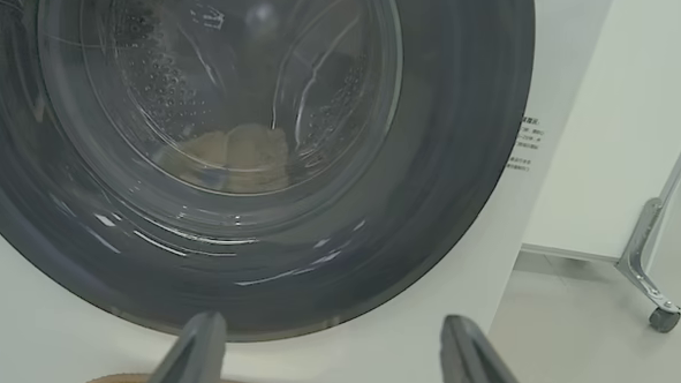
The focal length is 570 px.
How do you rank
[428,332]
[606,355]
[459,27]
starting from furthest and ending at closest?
[606,355], [428,332], [459,27]

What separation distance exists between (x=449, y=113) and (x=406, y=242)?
11.5 centimetres

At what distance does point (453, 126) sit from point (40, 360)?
49.2 centimetres

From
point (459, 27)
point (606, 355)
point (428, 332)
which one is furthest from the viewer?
point (606, 355)

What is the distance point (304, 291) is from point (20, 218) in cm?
25.8

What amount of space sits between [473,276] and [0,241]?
1.500ft

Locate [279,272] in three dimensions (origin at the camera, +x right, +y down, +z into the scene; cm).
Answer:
(-5.5, 7.5, 50.5)

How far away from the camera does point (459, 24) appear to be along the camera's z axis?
0.43 metres

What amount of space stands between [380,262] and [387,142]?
104 mm

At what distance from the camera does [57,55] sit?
0.47 metres

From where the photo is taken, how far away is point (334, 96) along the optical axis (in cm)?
49.3

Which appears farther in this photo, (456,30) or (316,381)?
(316,381)

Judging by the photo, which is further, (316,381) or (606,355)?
(606,355)

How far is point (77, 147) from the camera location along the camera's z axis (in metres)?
0.50

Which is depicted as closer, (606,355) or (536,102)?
(536,102)

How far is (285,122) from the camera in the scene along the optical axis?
20.20 inches

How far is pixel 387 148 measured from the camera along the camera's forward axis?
48.6 centimetres

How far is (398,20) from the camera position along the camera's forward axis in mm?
447

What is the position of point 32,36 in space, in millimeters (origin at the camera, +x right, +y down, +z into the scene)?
(-250, -126, 461)

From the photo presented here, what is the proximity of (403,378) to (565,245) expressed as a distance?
0.85 m

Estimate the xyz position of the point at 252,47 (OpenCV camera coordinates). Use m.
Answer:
(-0.075, -0.122, 0.494)

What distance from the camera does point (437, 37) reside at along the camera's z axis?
441 millimetres

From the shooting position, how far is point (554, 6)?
45.2 cm
